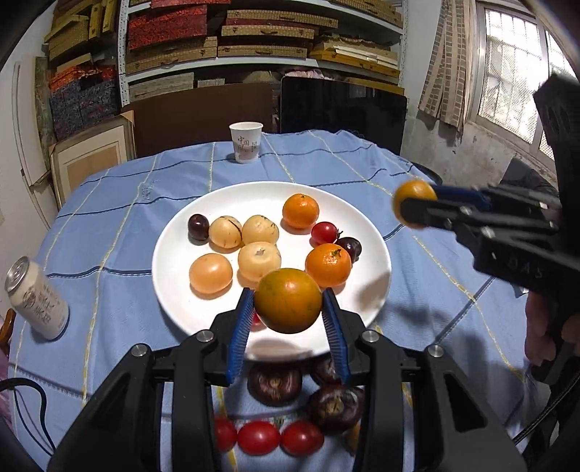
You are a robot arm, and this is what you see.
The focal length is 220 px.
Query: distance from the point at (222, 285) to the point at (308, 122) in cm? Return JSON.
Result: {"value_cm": 126.0}
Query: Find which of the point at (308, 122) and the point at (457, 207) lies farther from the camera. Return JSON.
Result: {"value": "point at (308, 122)"}
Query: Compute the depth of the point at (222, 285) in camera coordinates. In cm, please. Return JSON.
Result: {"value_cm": 20.6}
